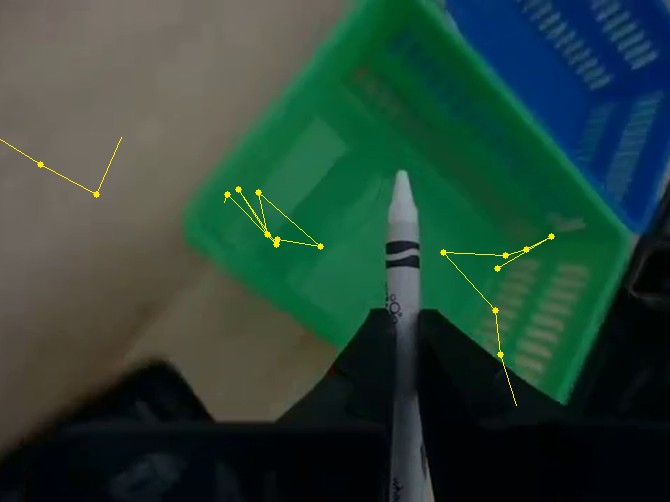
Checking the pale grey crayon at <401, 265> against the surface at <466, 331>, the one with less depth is the pale grey crayon at <401, 265>.
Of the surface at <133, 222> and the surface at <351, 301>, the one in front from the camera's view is the surface at <133, 222>.
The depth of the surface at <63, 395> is 15.4 cm.
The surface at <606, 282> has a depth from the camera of 18.6 cm.
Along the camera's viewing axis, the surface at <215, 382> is 17.4 cm out.
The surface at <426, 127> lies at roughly 19.5 cm from the camera.
